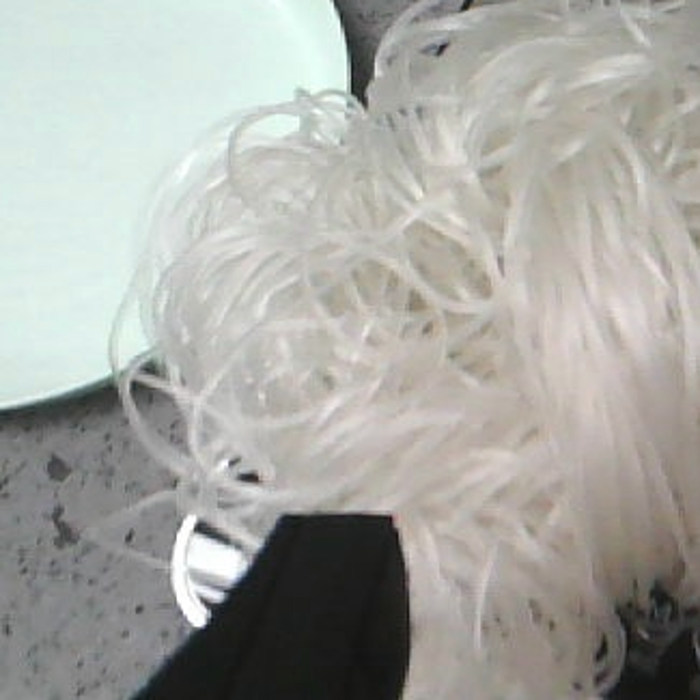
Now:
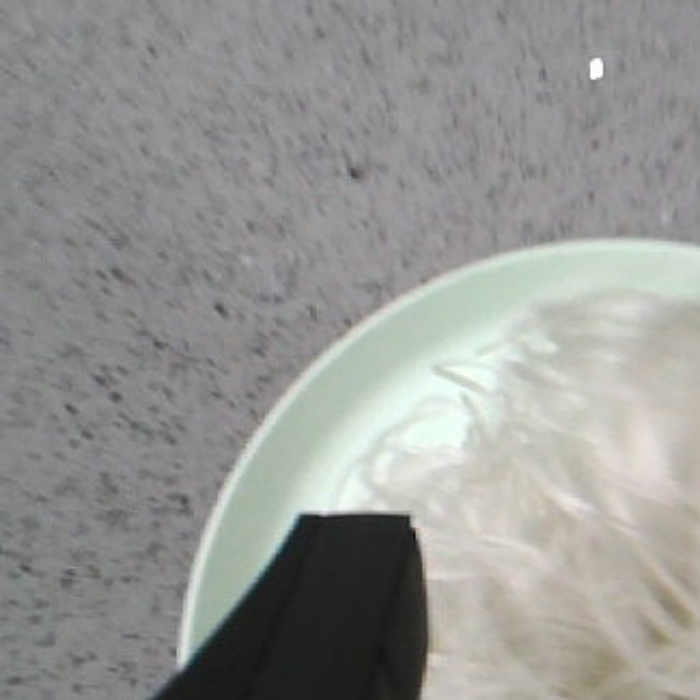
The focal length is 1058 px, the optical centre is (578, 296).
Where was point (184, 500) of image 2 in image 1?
out of view
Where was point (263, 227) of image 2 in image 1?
out of view
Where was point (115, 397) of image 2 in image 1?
out of view
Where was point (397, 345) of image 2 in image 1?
out of view
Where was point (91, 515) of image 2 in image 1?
out of view
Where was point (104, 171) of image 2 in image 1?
out of view
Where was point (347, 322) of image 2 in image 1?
out of view
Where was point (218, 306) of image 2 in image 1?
out of view
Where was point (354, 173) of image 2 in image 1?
out of view
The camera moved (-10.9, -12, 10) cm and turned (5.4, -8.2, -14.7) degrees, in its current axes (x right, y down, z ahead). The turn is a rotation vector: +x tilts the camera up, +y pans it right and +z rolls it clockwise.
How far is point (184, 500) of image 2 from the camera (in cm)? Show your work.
Same point in image 1: out of view, so can't triangulate
Estimated depth ≈ 25.6 cm
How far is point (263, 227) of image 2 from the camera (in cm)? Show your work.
Same point in image 1: out of view, so can't triangulate
Estimated depth ≈ 29.8 cm
